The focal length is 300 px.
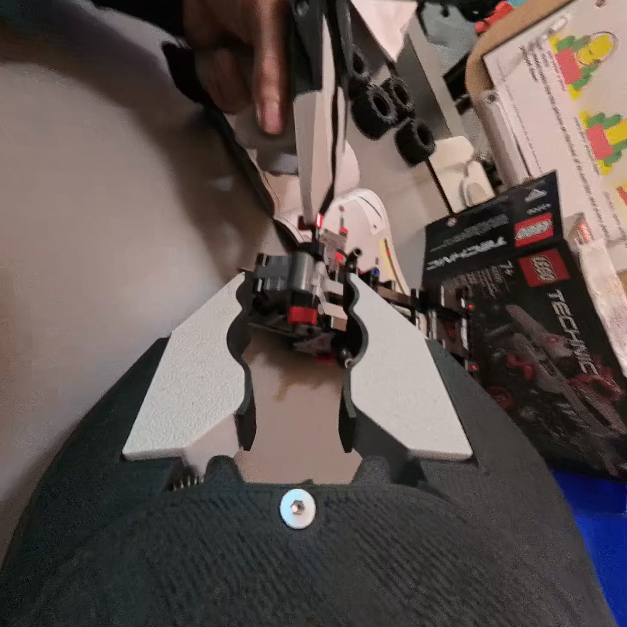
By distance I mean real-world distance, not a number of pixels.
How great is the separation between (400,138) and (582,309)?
0.946 feet

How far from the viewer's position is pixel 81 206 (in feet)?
0.580

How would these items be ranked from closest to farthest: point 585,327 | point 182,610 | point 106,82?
point 182,610
point 106,82
point 585,327

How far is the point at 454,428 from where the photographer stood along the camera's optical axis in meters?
0.070

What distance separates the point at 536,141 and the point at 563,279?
0.180 metres

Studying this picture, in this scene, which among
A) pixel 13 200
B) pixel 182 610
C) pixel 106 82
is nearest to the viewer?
pixel 182 610

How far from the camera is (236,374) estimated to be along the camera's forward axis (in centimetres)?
7.9

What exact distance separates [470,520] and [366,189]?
326 mm

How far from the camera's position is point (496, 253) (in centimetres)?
30.9

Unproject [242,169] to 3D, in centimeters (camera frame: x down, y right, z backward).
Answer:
(-12.7, -6.4, -25.2)

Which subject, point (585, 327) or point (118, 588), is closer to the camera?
point (118, 588)

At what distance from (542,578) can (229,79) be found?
24.6 cm

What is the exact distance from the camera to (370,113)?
34.5cm

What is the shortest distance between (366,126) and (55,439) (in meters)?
0.412

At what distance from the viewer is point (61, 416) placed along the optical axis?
156mm

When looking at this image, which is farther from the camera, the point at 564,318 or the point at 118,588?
the point at 564,318

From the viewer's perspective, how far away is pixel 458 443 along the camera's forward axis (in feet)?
0.220

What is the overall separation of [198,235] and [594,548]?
0.697 metres

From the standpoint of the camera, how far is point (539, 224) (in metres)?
0.287

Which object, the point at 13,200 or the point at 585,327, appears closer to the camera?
the point at 13,200

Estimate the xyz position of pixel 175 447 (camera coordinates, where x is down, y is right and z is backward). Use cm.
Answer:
(2.8, -2.9, -6.2)

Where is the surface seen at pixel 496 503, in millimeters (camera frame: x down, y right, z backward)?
(34, 33, -58)

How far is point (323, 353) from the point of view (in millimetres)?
225
